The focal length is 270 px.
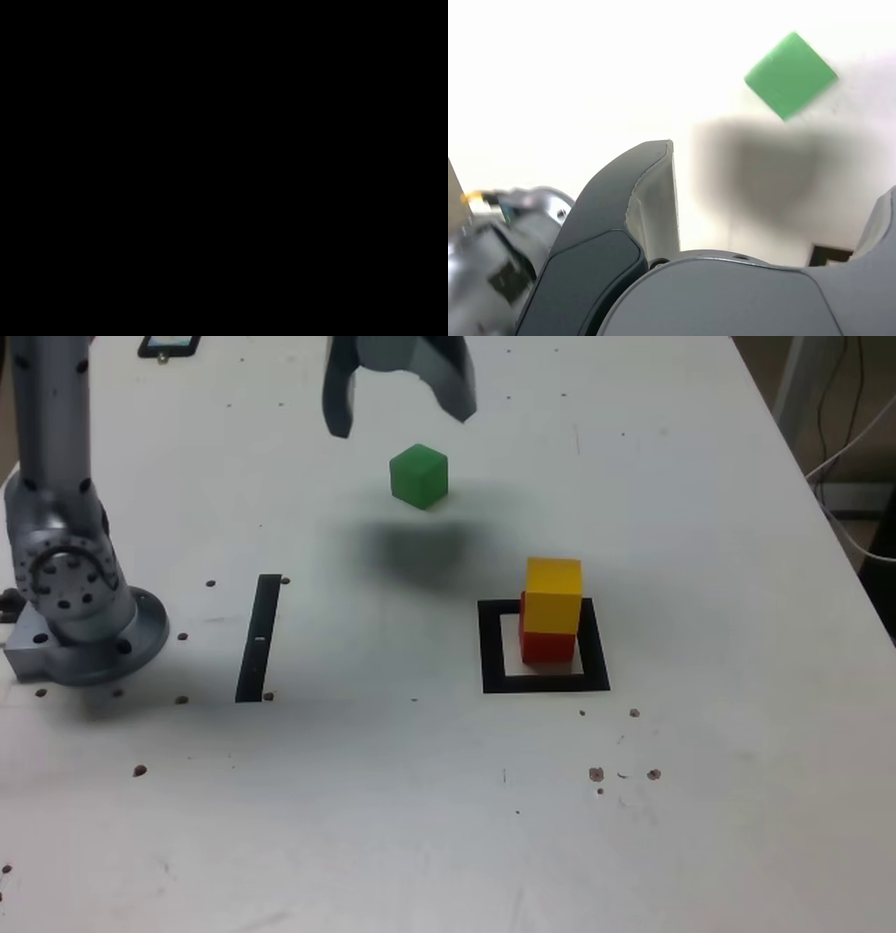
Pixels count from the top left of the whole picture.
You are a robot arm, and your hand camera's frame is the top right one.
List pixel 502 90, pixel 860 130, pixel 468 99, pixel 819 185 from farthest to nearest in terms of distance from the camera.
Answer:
pixel 468 99
pixel 502 90
pixel 819 185
pixel 860 130

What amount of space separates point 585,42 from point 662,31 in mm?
74

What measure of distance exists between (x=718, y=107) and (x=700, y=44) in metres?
0.052

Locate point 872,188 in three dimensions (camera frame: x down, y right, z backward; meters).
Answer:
(0.017, 0.169, -0.226)

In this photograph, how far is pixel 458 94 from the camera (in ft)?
1.035

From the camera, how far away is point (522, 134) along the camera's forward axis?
0.315 meters

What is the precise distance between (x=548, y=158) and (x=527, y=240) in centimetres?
9.4

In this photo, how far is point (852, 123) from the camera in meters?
0.209

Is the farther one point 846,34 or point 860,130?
point 860,130

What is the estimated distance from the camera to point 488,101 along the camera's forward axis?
0.308 metres

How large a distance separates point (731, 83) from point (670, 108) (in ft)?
0.188

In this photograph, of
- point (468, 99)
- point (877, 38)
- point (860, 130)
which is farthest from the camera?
point (468, 99)

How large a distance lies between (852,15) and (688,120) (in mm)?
138

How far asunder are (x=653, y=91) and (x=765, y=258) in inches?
8.13

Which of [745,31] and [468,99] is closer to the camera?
[745,31]

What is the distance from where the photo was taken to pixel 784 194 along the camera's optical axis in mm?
251

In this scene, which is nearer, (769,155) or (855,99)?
(855,99)

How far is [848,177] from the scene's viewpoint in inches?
8.97

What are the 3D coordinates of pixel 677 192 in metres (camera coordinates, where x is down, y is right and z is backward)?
(0.026, 0.008, -0.288)

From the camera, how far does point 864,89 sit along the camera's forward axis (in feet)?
0.645

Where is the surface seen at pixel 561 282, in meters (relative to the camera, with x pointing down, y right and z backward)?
(0.027, -0.026, -0.065)

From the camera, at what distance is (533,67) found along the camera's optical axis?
0.887 feet

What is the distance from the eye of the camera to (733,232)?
0.945 feet
